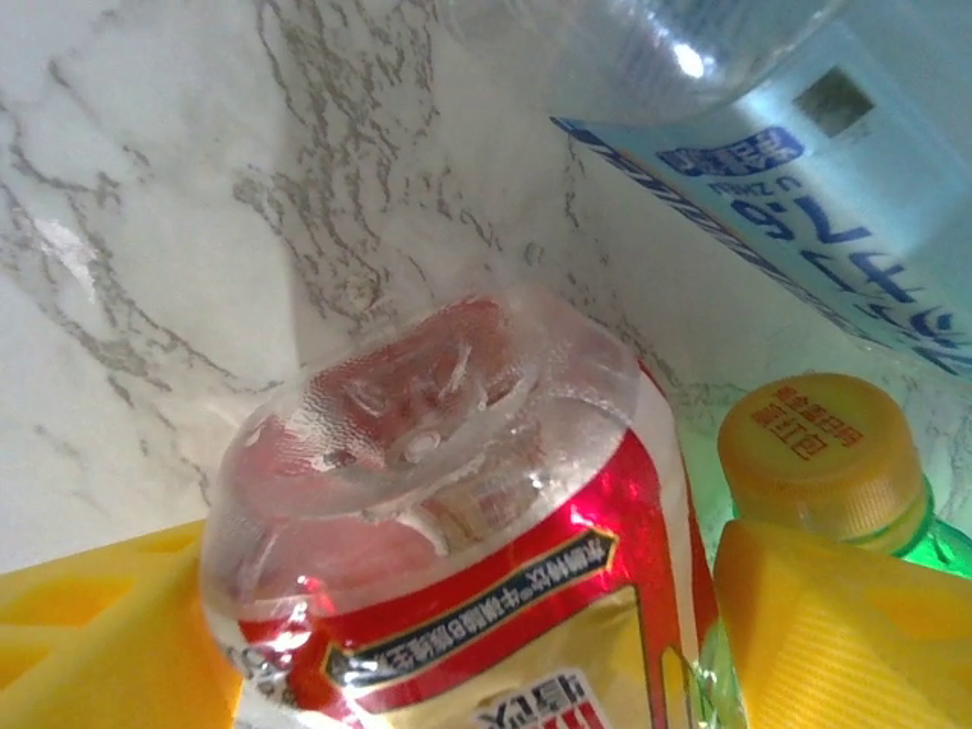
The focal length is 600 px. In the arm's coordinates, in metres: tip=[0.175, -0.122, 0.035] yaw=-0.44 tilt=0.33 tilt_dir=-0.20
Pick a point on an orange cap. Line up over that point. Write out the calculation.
Orange cap: at (813, 450)
Going straight down, the gripper lands at: (489, 547)
Error right in the image: about 0.052 m
Error up in the image: about 0.014 m
Image right, in the arm's axes = (cos(yaw), sin(yaw)) = (cos(-0.44), sin(-0.44)) = (0.905, -0.426)
Image up, in the arm's axes = (-sin(yaw), cos(yaw)) = (0.426, 0.905)
Move = error right * image right + error up * image up = 0.052 * (0.905, -0.426) + 0.014 * (0.426, 0.905) = (0.053, -0.009) m
New position = tip + move = (0.175, -0.122) + (0.053, -0.009) = (0.228, -0.131) m
Distance to move = sqrt(0.053^2 + (-0.009)^2) = 0.054 m
Already lined up (within 0.02 m)? 0.054 >= 0.02, so no
